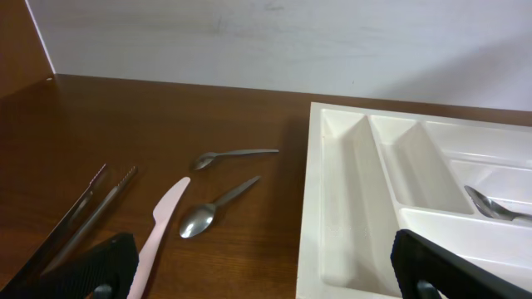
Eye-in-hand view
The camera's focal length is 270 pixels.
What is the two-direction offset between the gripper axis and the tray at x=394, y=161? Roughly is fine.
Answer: Go 8 inches to the right and 5 inches down.
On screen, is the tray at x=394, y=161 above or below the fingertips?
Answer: The tray at x=394, y=161 appears above the fingertips in the camera image.
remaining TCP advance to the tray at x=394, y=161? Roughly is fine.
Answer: 12 inches.
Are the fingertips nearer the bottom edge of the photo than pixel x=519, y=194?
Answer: Yes.
